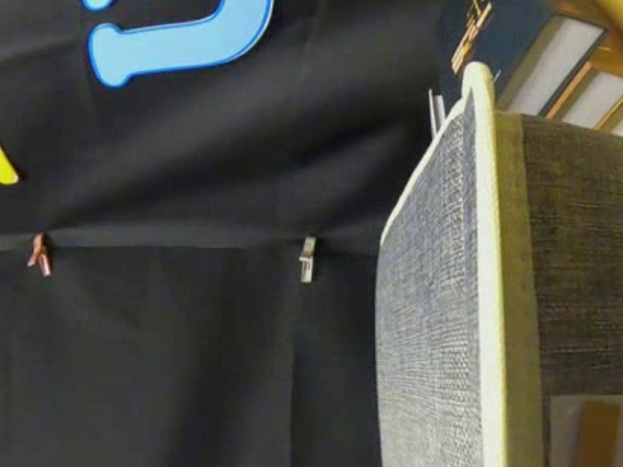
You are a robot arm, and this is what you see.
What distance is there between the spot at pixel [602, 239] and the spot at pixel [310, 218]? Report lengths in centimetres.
Estimated: 105.0 cm.
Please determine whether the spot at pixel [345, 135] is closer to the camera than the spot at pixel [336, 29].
no
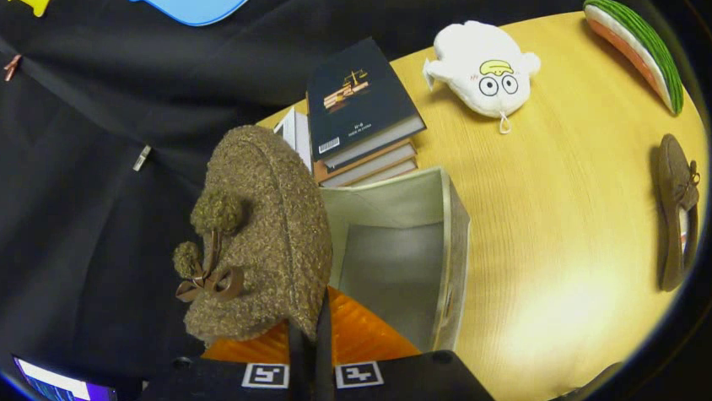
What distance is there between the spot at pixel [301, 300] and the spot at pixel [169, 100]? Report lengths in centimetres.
Estimated: 92.9 cm.
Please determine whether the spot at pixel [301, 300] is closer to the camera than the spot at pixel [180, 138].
yes
